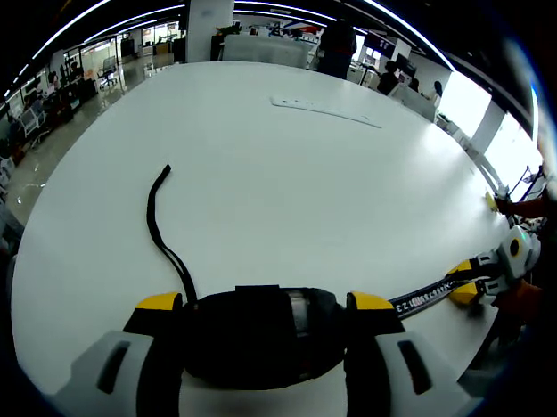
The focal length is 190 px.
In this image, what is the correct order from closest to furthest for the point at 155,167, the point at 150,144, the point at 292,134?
1. the point at 155,167
2. the point at 150,144
3. the point at 292,134

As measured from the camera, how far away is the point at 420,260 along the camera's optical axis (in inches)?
7.28

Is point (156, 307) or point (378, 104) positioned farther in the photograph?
point (378, 104)

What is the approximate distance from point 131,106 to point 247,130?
0.33 m

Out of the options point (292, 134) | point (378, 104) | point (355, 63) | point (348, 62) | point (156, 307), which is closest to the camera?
point (156, 307)

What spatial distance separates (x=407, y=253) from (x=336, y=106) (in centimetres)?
41.1

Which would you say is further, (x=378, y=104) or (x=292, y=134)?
(x=378, y=104)

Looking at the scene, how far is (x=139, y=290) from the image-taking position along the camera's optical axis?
114 mm

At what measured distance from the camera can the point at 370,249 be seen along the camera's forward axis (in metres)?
0.18

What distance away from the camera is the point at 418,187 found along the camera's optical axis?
11.24 inches

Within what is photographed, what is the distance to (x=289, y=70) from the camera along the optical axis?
66.0 cm

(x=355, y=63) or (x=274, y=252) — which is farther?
(x=355, y=63)

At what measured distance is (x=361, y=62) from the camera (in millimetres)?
2384

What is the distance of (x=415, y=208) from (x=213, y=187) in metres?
0.30

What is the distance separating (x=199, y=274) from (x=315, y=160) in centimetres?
20.4

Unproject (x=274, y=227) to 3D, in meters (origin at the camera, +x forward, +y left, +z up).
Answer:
(0.177, 0.003, -0.018)

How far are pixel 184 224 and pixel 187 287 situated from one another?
0.208 ft

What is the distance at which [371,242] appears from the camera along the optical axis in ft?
0.61

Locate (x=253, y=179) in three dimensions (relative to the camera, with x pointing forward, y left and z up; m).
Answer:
(0.210, 0.028, 0.033)

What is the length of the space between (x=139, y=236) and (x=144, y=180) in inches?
3.02

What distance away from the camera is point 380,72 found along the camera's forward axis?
223.9cm

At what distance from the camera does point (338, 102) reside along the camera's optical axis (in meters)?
0.47

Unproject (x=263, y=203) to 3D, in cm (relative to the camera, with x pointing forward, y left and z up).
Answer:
(19.2, 1.6, 0.5)
